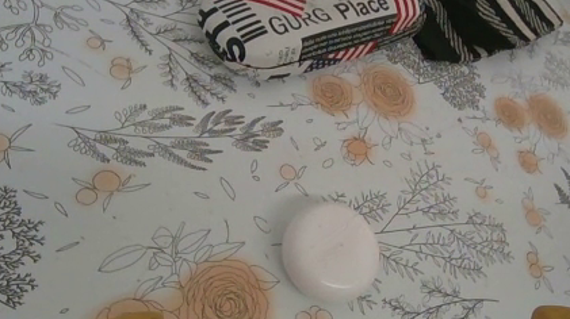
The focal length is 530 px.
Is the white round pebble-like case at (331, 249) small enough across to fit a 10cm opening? yes
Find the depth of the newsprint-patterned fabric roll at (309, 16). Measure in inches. around 11.8in
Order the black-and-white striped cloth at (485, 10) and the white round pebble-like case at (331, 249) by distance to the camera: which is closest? the white round pebble-like case
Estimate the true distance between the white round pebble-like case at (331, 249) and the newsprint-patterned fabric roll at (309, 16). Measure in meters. around 0.131m
